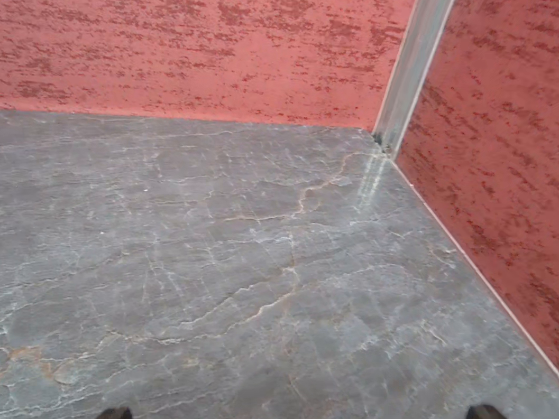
In this image, the depth of the surface at [237, 11] is roughly 43.5 centimetres.
Looking at the surface at [542, 377] and the surface at [69, 110], the one further back is the surface at [69, 110].
The surface at [17, 16] is at a depth of 39.6 centimetres.
As the crow flies, the surface at [542, 377] to the surface at [237, 11] is 45.3 centimetres.
